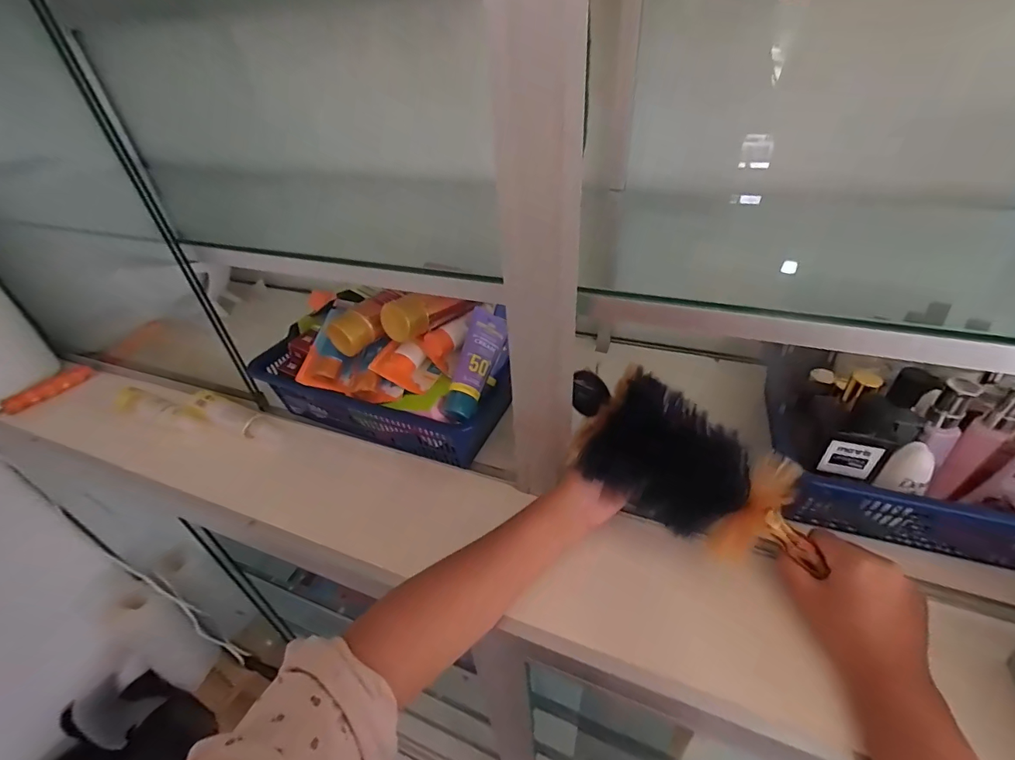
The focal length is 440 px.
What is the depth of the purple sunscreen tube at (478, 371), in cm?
50.0
